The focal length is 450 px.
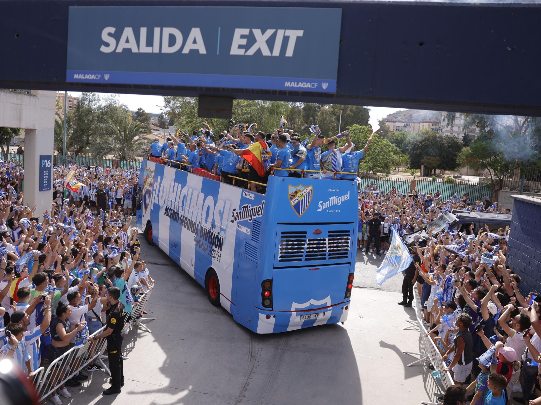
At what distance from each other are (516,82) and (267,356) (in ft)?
20.8

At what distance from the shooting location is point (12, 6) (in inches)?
229

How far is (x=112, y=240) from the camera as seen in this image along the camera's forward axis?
10.8m

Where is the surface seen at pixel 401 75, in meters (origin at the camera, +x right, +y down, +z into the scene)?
(1.51, -1.47, 5.16)

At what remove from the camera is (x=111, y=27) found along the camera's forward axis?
5.64 meters

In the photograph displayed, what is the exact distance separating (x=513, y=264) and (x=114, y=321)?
8.59 meters

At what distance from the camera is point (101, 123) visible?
45.5 metres

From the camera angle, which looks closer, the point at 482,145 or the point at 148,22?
the point at 148,22

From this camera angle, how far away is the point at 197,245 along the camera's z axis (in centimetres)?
1195

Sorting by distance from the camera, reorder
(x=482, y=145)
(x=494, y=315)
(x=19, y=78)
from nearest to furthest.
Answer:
(x=19, y=78), (x=494, y=315), (x=482, y=145)

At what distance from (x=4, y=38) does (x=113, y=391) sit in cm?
525

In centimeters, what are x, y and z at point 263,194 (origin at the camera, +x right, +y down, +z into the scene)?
(-14, -16, 904)

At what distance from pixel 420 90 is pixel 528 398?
15.0ft

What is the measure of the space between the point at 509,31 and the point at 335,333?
7.13 metres

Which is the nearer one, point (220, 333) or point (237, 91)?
point (237, 91)

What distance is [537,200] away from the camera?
9.28 metres

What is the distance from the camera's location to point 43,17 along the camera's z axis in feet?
19.1

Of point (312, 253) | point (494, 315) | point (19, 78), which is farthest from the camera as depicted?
point (312, 253)

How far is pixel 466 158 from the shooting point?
1589 inches

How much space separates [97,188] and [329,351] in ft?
57.1

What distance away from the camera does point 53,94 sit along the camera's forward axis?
1622 centimetres

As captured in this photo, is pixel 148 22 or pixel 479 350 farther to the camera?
pixel 479 350

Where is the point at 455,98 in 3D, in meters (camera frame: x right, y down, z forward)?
(2.09, -1.18, 5.07)
